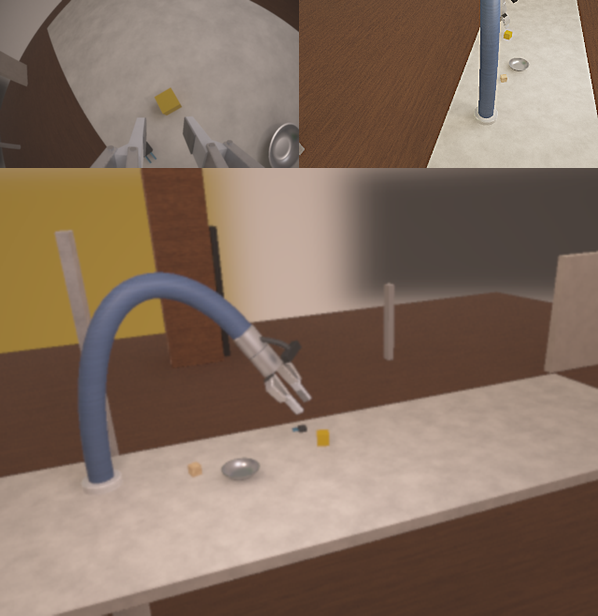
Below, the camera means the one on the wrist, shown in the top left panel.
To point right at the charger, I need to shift 1 inch to the left and 3 inches down.
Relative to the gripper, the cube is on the right.
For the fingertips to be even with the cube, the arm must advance 3 inches.
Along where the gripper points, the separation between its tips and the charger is 3 inches.
